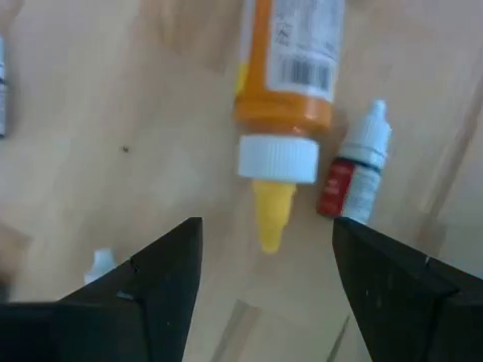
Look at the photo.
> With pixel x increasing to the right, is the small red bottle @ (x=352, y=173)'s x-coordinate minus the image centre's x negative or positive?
positive
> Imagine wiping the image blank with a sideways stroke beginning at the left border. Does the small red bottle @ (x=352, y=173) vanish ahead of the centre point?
no
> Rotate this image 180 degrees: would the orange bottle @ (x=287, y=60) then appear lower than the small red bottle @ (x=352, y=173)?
yes
